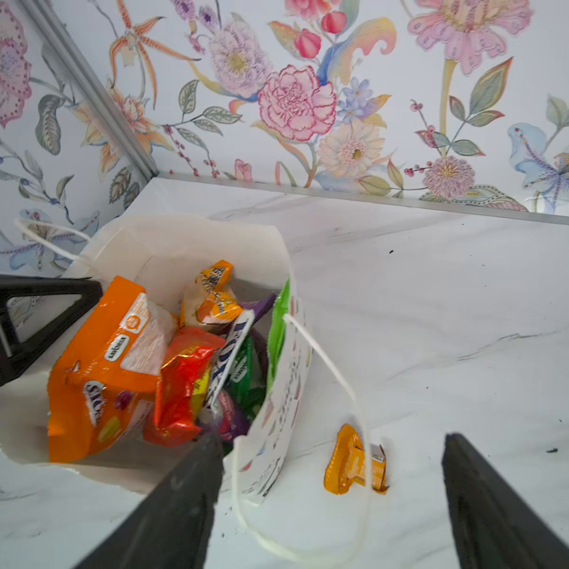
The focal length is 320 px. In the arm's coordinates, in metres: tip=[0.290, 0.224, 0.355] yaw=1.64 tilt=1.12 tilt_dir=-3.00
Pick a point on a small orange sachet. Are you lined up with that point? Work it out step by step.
Small orange sachet: at (345, 471)
Going straight down, the gripper lands at: (370, 505)
Offset right in the image ~ -0.027 m
Offset up in the image ~ 0.032 m
Image right, in the arm's axes = (cos(yaw), sin(yaw)) = (cos(1.64), sin(1.64)) = (-0.069, 0.998)
Image up, in the arm's axes = (-sin(yaw), cos(yaw)) = (-0.998, -0.069)
Move = offset right * image right + offset up * image up = -0.027 * (-0.069, 0.998) + 0.032 * (-0.998, -0.069) = (-0.030, -0.029) m
New position = tip + move = (0.290, 0.224) + (-0.030, -0.029) = (0.260, 0.195) m
Distance to move = sqrt((-0.030)**2 + (-0.029)**2) = 0.042 m
Lined up (within 0.02 m)? 0.042 >= 0.02, so no
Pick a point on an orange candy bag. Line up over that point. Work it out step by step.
Orange candy bag: at (102, 384)
Going straight down, the gripper lands at: (370, 505)
Offset right in the image ~ -0.190 m
Offset up in the image ~ 0.065 m
Image right, in the arm's axes = (cos(yaw), sin(yaw)) = (cos(1.64), sin(1.64)) = (-0.069, 0.998)
Image up, in the arm's axes = (-sin(yaw), cos(yaw)) = (-0.998, -0.069)
Move = offset right * image right + offset up * image up = -0.190 * (-0.069, 0.998) + 0.065 * (-0.998, -0.069) = (-0.052, -0.194) m
New position = tip + move = (0.290, 0.224) + (-0.052, -0.194) = (0.238, 0.030) m
Distance to move = sqrt((-0.052)**2 + (-0.194)**2) = 0.201 m
Lined up before the move (within 0.02 m)? 0.201 >= 0.02, so no
